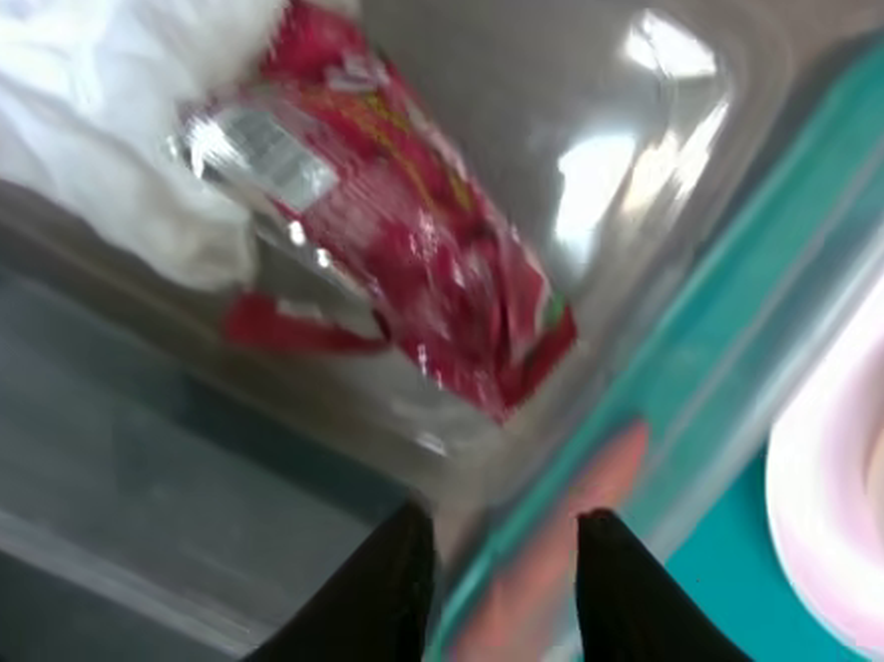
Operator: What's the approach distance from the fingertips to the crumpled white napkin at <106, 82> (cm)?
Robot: Roughly 10.7 cm ahead of the tips.
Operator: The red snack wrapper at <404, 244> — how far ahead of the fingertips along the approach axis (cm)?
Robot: 10.8 cm more.
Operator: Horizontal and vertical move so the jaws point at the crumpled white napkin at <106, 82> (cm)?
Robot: Move 10.5 cm left and 5.0 cm up to align with the crumpled white napkin at <106, 82>.
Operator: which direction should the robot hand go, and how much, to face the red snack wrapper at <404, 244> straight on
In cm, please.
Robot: It needs 2.9 cm left and 0.4 cm up.
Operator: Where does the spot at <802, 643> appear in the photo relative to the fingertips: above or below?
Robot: In the photo, the spot at <802, 643> is below the fingertips.
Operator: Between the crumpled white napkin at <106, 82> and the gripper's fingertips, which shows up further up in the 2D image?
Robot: In the 2D image, the crumpled white napkin at <106, 82> appears further up.
